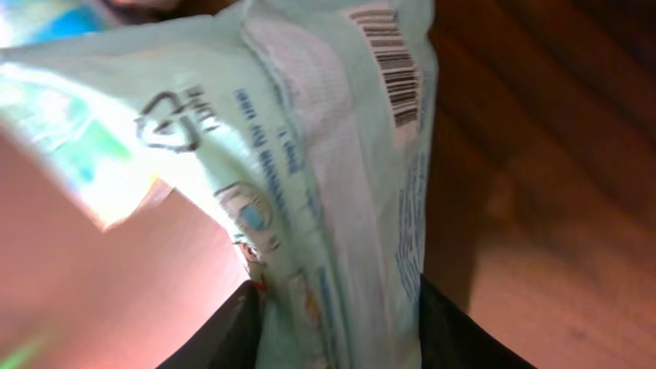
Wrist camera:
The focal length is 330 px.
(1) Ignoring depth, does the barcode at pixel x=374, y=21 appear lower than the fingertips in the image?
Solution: no
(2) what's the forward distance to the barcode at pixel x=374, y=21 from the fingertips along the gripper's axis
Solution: about 0.6 in
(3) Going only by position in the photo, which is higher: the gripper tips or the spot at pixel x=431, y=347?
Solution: the gripper tips
